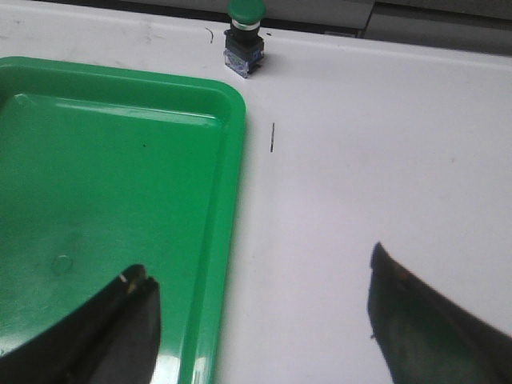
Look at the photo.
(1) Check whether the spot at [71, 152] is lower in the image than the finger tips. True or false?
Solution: false
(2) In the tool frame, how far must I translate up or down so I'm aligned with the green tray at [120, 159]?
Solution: 3.9 cm down
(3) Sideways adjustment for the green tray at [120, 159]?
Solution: 13.0 cm to the left
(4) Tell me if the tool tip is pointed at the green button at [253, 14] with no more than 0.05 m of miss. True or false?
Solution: false
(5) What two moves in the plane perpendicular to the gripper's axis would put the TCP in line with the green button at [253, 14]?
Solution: 0.6 cm to the left, then 8.9 cm up
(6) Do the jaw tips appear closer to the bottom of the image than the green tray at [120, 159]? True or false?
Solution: true
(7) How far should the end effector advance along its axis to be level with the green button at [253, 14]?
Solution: 32.3 cm
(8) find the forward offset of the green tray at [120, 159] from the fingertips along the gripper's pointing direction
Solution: 25.7 cm
